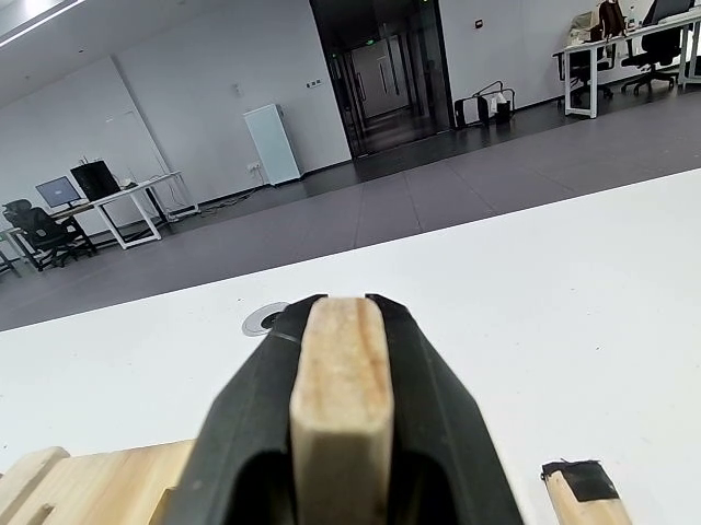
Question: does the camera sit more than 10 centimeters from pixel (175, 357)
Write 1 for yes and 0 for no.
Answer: 1

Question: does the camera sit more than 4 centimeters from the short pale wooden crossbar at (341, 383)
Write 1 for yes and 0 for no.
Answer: 1

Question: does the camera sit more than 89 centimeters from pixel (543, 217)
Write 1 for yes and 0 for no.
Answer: 0

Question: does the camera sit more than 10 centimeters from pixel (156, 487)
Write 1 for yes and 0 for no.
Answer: 1

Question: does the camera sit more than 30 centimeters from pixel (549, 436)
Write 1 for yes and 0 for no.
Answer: 0

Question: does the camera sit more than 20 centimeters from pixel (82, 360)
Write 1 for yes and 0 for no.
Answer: 1

